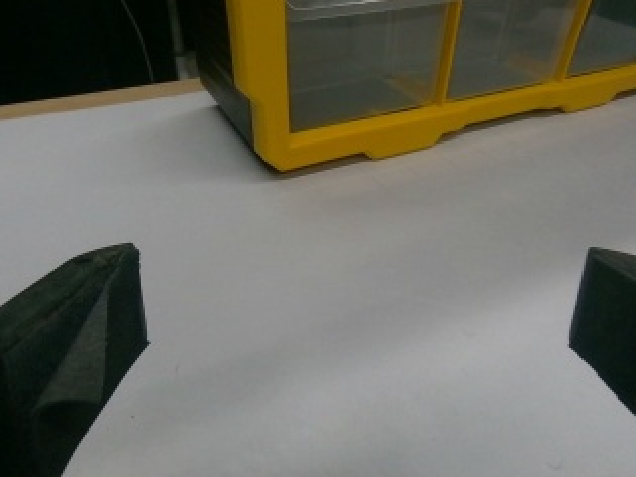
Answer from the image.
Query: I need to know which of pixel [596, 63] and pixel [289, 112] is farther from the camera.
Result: pixel [596, 63]
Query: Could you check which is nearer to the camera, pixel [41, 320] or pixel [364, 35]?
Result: pixel [41, 320]
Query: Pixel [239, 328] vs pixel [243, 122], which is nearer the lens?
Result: pixel [239, 328]
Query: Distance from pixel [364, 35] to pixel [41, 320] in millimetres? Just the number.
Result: 245
